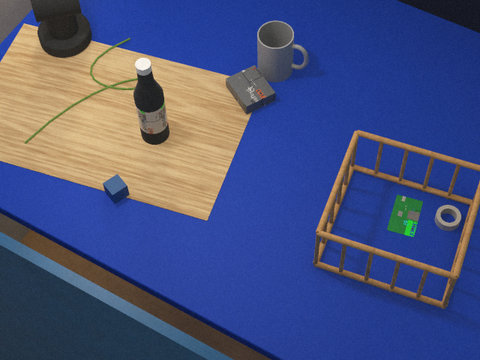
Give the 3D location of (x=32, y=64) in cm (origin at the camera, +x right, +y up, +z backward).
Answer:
(-46.5, 26.0, -205.3)

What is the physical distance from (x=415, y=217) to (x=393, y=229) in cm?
5.3

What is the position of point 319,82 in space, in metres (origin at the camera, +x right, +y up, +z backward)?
(0.173, 0.215, -2.007)

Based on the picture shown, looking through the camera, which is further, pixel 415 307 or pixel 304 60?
pixel 304 60

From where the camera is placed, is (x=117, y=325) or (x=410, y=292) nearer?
(x=117, y=325)

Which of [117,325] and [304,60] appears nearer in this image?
[117,325]

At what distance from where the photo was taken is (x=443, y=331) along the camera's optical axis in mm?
1693

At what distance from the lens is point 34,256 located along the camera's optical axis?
152.2 cm

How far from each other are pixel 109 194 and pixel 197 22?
50.0 cm

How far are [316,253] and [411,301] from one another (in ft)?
0.664

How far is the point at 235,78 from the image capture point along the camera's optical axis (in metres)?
1.979

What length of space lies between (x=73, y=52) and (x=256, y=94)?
0.430 metres

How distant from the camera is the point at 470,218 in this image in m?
1.663

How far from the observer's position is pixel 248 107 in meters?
1.945

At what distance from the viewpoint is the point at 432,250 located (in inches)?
70.13

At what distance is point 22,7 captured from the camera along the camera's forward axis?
2.336 m

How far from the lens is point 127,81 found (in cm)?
201.5
